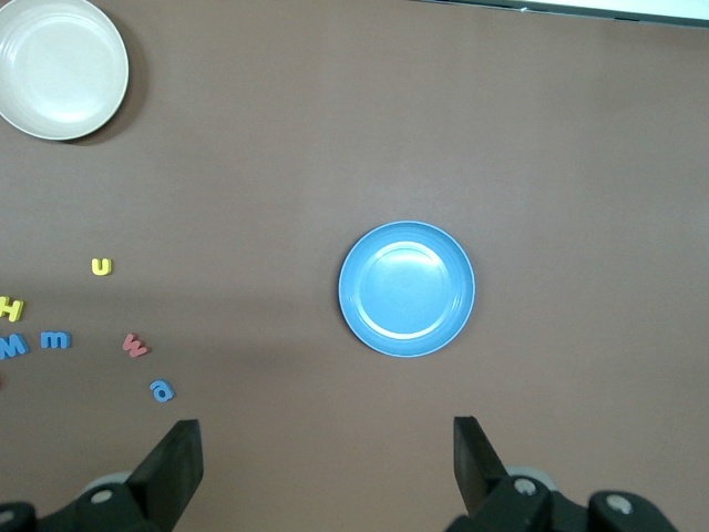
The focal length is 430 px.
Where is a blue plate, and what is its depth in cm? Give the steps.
Location: (407, 279)
Opposite edges: (339, 288), (474, 288)
Size in pixels = 474 - 339 = 135 px
Actual size ≈ 19.6 cm
Distance from the camera = focal length × actual size / size in pixels = 430 × 19.6 / 135 = 62.4 cm
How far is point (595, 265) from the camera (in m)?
0.649
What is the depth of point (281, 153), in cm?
62.5
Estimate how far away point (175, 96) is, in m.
0.615
